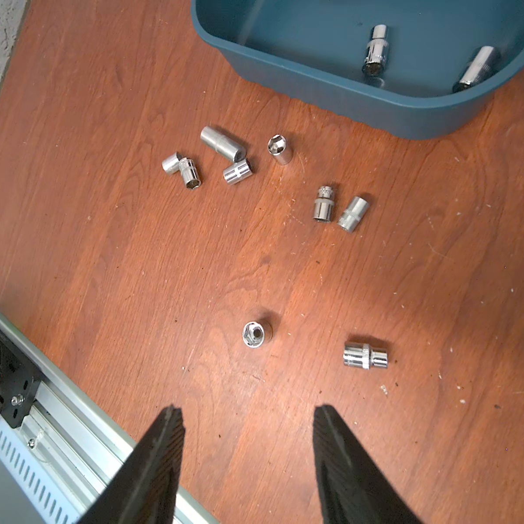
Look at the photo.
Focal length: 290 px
Input: Give the along-axis distance from the fingertip plane to the chrome socket located at (322, 210).
Output: 0.16 m
Input: left shift needed to align gripper with the chrome socket located at (322, 210)?
Output: No
Input: Am I supposed to move up or down in my camera frame to point at the chrome socket located at (322, 210)?
Output: Up
